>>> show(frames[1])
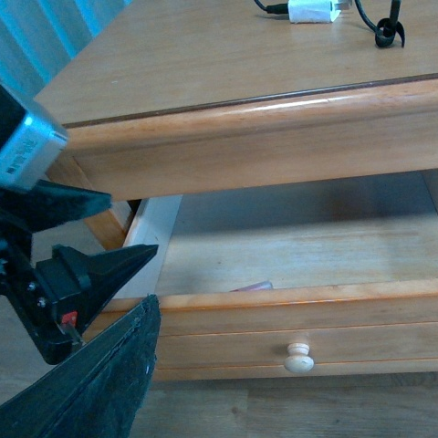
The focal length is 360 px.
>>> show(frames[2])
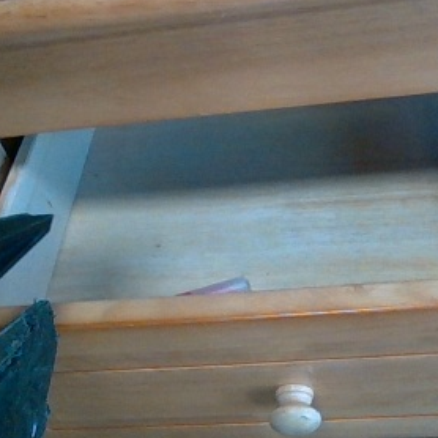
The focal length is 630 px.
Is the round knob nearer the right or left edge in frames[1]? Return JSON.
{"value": "right"}
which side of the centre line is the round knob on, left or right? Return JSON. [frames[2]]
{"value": "right"}
